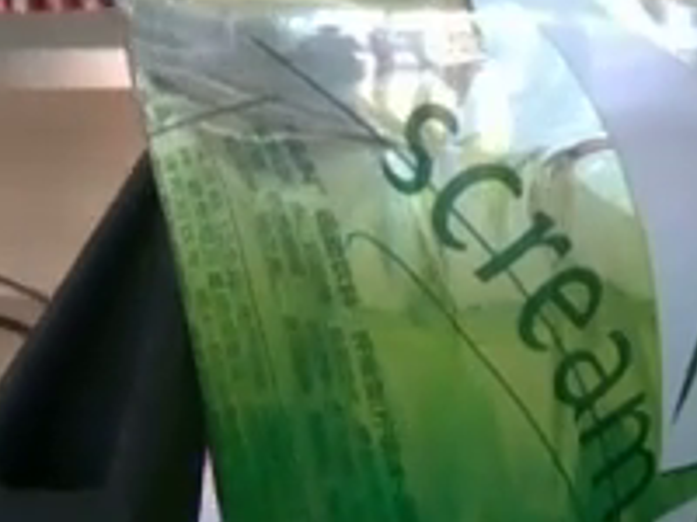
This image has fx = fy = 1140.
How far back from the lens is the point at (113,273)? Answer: Roughly 10.0 centimeters
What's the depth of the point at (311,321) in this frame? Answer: Roughly 8.8 centimeters
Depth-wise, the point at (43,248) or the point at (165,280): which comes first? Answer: The point at (165,280)
